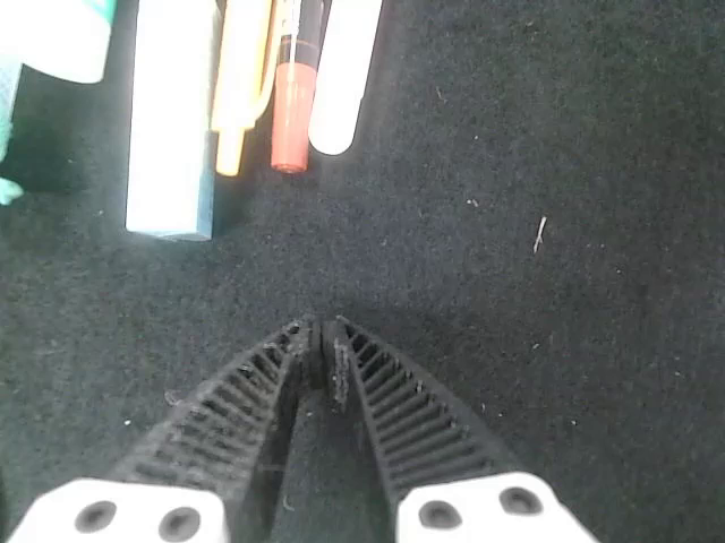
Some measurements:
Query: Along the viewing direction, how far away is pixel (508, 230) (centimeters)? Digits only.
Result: 13.7
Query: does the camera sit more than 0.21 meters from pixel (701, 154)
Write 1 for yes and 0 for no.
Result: 0
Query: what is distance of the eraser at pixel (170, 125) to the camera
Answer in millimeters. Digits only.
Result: 122
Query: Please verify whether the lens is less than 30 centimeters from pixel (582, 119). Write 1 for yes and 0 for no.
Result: 1
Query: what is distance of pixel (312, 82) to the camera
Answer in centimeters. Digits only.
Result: 13.1
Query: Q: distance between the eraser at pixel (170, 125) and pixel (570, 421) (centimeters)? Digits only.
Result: 12.6
